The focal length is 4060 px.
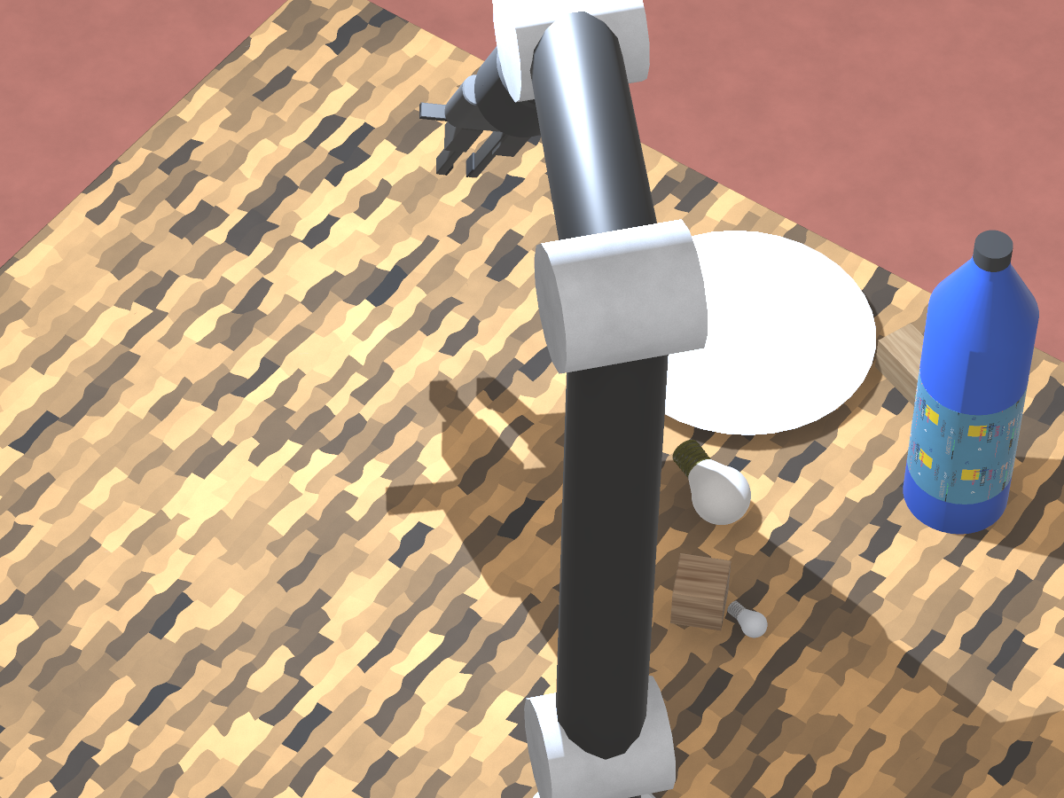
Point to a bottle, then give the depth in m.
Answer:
(971, 391), 3.239 m

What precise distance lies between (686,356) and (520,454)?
0.178 meters

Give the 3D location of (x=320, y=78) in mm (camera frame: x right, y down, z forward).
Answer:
(-193, -292, 3706)

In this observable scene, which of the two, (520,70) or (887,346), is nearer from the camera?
(520,70)

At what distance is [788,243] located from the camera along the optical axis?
11.677 ft

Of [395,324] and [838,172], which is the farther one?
[838,172]

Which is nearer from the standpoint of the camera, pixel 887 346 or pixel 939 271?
pixel 887 346

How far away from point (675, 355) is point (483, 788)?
477 millimetres

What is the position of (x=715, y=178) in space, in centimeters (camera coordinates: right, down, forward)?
(22.2, -26.7, 492.0)

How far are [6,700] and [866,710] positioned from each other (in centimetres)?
69.0

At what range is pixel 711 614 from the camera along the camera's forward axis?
3296mm

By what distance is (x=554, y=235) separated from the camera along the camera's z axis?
11.767 ft

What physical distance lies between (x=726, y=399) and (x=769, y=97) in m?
1.595

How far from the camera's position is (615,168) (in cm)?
273.6

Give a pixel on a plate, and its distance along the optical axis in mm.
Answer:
(770, 338), 3509 mm

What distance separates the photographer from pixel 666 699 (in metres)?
3.267

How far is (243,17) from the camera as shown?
5083mm

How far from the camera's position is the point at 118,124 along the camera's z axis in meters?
4.961

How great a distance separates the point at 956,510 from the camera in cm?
335.5
